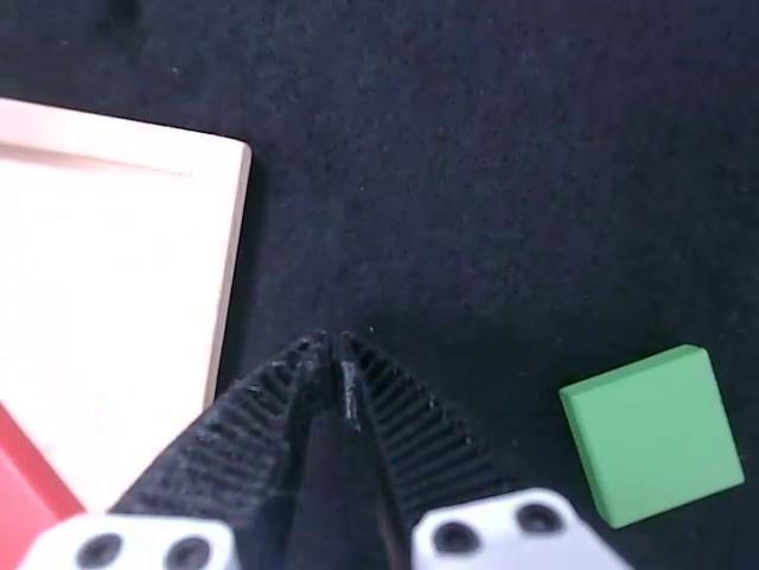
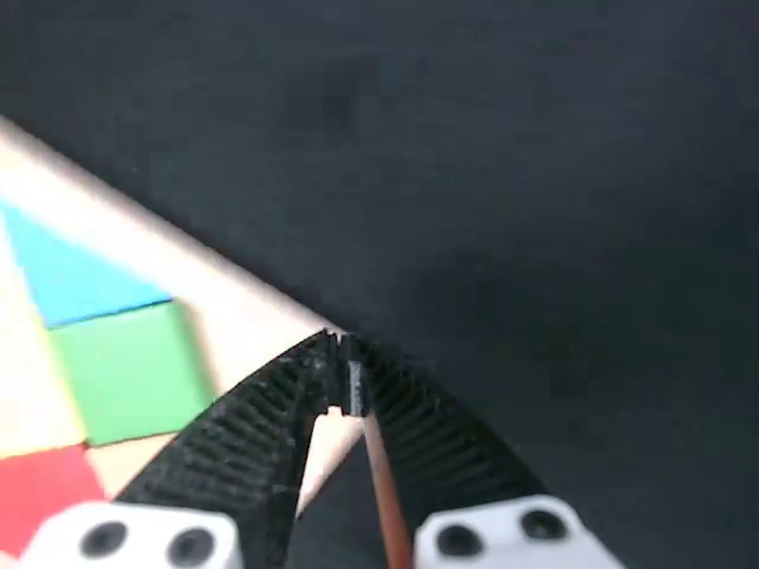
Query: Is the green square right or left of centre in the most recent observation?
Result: Left.
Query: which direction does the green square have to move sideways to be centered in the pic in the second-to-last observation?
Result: Left.
